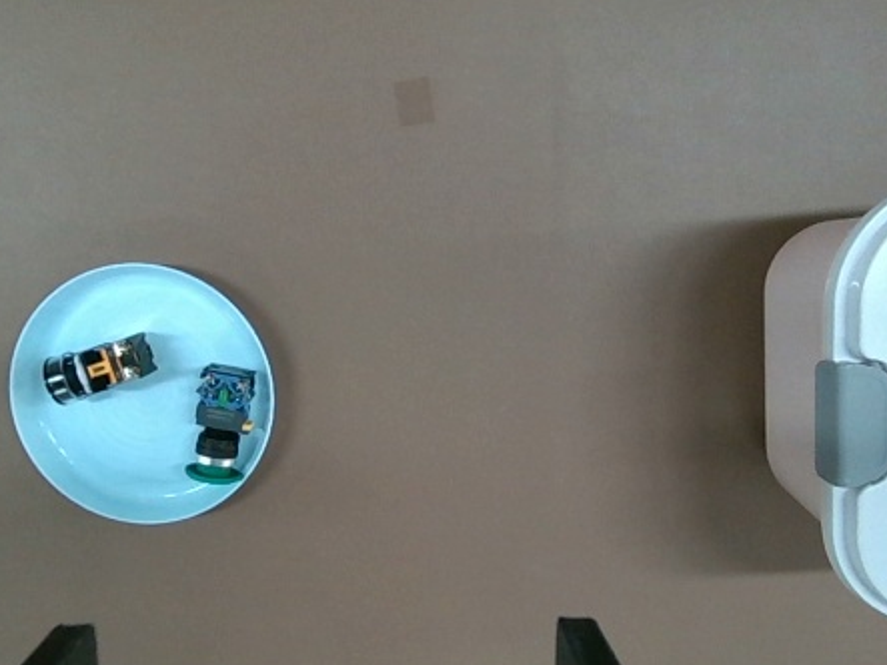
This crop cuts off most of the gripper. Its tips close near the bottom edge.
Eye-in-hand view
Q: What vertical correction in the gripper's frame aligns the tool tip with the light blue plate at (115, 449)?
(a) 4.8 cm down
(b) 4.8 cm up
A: a
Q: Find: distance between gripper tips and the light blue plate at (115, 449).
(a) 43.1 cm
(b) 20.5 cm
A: a
